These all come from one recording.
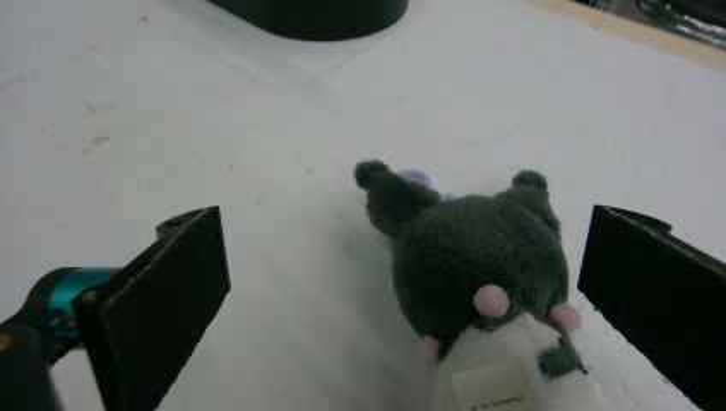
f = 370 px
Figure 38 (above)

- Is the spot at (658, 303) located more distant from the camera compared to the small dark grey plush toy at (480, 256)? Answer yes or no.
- No
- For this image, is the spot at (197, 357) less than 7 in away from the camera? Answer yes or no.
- Yes
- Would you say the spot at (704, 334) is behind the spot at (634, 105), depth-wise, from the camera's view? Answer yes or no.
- No
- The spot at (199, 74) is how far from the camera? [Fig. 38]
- Approx. 10.2 in
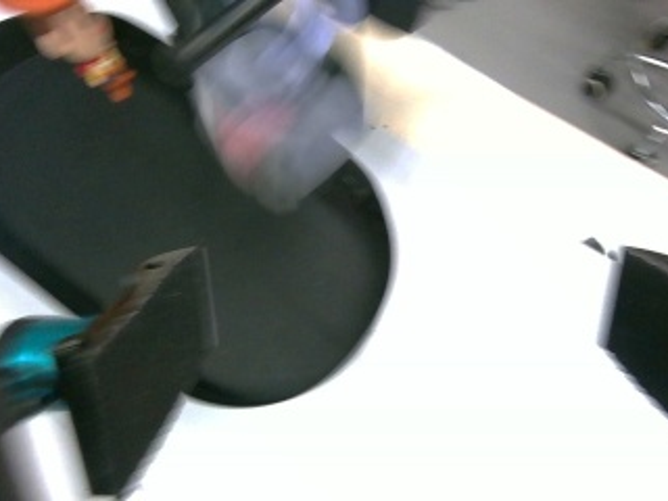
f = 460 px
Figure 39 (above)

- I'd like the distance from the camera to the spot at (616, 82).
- Approx. 40.7 in
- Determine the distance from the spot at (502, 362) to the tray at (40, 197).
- Approx. 11.2 in
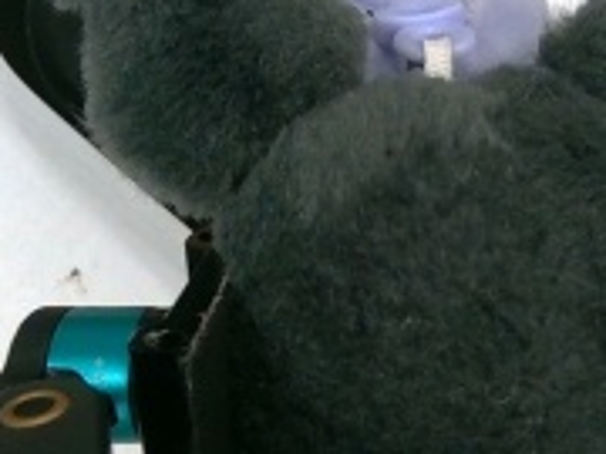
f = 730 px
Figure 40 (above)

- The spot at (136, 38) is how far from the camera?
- Approx. 2.8 in
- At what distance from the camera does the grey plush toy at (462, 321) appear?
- Approx. 2.3 in
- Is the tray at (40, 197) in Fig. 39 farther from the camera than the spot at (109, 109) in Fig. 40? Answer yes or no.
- Yes
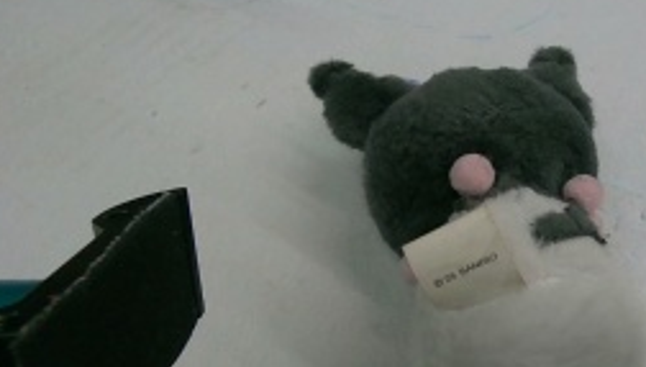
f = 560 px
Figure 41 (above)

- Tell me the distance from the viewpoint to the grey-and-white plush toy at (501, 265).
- Approx. 3.8 in
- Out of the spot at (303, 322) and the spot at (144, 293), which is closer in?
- The spot at (144, 293)
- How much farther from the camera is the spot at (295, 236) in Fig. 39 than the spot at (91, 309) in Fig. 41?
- 7.7 in
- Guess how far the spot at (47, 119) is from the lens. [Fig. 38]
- Approx. 9.0 in
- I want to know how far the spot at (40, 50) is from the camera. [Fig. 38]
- Approx. 10.7 in
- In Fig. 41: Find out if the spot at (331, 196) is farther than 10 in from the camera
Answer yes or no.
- No
